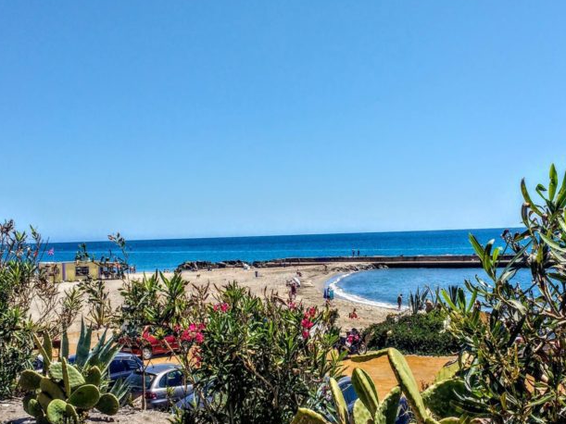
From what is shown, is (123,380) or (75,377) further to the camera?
(123,380)

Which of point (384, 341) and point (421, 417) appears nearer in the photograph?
point (421, 417)

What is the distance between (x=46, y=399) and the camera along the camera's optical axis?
335 inches

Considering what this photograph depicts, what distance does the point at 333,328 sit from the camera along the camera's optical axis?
621cm

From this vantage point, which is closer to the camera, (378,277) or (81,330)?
(81,330)

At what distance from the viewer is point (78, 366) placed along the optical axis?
9486mm

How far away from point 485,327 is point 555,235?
699 mm

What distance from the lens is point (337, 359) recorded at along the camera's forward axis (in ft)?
20.1

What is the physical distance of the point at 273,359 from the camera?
236 inches

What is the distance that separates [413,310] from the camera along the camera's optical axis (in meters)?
28.5

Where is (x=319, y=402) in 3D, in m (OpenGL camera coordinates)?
(0.42, -2.21, -6.07)

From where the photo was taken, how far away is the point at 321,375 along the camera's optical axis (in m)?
6.02

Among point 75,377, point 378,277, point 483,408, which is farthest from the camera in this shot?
point 378,277

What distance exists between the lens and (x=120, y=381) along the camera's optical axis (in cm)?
1011

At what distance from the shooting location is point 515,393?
2.69 m

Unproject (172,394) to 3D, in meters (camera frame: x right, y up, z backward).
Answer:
(-2.21, -3.70, -10.76)

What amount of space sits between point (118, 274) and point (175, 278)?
275cm

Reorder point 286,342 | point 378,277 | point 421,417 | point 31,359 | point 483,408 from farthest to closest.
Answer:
point 378,277, point 31,359, point 286,342, point 421,417, point 483,408

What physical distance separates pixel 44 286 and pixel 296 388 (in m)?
8.24

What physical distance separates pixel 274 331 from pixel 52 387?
179 inches

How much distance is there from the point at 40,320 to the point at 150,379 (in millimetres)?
2818

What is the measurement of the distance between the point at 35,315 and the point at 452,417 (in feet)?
97.5

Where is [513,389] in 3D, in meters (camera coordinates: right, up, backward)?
(1.21, -0.93, -2.68)
